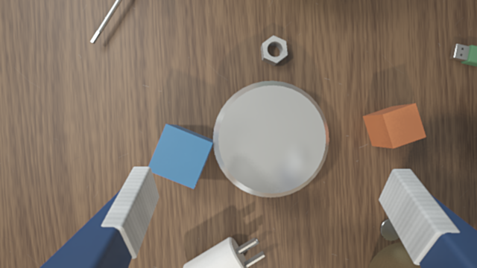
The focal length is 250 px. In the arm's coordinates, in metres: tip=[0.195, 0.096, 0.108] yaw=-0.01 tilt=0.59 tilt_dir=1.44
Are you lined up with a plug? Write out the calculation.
Plug: at (464, 54)
Where the gripper would land: (253, 164)
Gap right in the image ~ 0.183 m
Gap up in the image ~ 0.090 m
Image right, in the arm's axes = (cos(yaw), sin(yaw)) = (cos(-0.01), sin(-0.01)) = (1.000, -0.010)
Image up, in the arm's axes = (-sin(yaw), cos(yaw)) = (0.010, 1.000)
Move = gap right * image right + gap up * image up = 0.183 * (1.000, -0.010) + 0.090 * (0.010, 1.000) = (0.184, 0.088) m
New position = tip + move = (0.195, 0.096) + (0.184, 0.088) = (0.379, 0.184) m
Distance to move = sqrt(0.184**2 + 0.088**2) = 0.204 m
Lined up (within 0.02 m)? 0.204 >= 0.02, so no
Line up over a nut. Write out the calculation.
Nut: at (276, 44)
Where the gripper would land: (253, 164)
Gap right in the image ~ 0.021 m
Gap up in the image ~ 0.096 m
Image right, in the arm's axes = (cos(yaw), sin(yaw)) = (cos(-0.01), sin(-0.01)) = (1.000, -0.010)
Image up, in the arm's axes = (-sin(yaw), cos(yaw)) = (0.010, 1.000)
Move = gap right * image right + gap up * image up = 0.021 * (1.000, -0.010) + 0.096 * (0.010, 1.000) = (0.022, 0.096) m
New position = tip + move = (0.195, 0.096) + (0.022, 0.096) = (0.217, 0.192) m
Distance to move = sqrt(0.022**2 + 0.096**2) = 0.098 m
Lined up already (within 0.02 m)? 0.098 >= 0.02, so no
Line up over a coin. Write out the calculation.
Coin: at (388, 230)
Where the gripper would land: (253, 164)
Gap right in the image ~ 0.122 m
Gap up in the image ~ -0.063 m
Image right, in the arm's axes = (cos(yaw), sin(yaw)) = (cos(-0.01), sin(-0.01)) = (1.000, -0.010)
Image up, in the arm's axes = (-sin(yaw), cos(yaw)) = (0.010, 1.000)
Move = gap right * image right + gap up * image up = 0.122 * (1.000, -0.010) + (-0.063) * (0.010, 1.000) = (0.121, -0.064) m
New position = tip + move = (0.195, 0.096) + (0.121, -0.064) = (0.316, 0.032) m
Distance to move = sqrt(0.121**2 + (-0.064)**2) = 0.137 m
Lined up already (within 0.02 m)? 0.137 >= 0.02, so no
